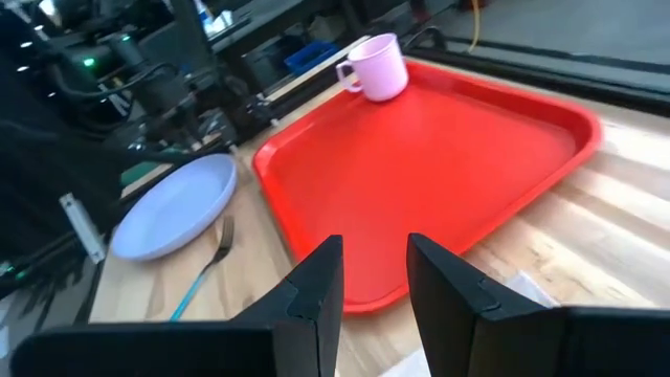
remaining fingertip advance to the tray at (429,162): 33.4 cm
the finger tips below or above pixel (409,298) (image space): above
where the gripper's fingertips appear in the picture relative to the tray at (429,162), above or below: below
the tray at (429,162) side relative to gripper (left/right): right
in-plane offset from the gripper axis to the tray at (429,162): right by 10.5 cm, down by 6.9 cm
